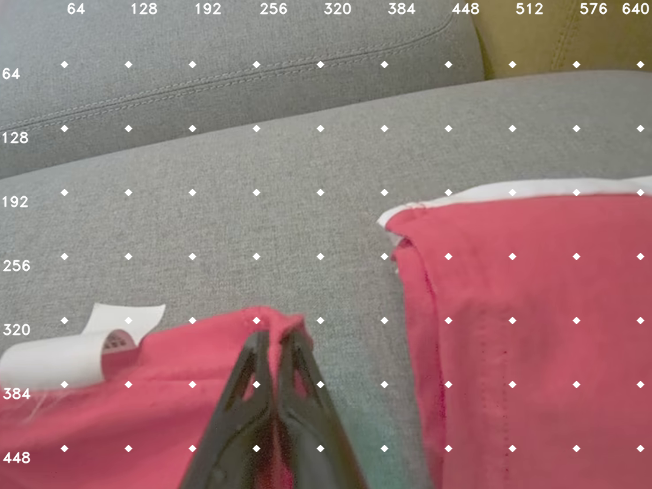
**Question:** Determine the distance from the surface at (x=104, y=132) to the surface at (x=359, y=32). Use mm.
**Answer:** 241 mm

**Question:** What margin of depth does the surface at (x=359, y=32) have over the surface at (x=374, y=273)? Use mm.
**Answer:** 209 mm

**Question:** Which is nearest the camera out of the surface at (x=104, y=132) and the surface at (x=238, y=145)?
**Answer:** The surface at (x=238, y=145)

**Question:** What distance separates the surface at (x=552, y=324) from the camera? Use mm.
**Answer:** 120 mm

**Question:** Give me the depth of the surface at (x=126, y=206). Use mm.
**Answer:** 237 mm

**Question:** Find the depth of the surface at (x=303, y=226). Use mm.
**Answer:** 212 mm

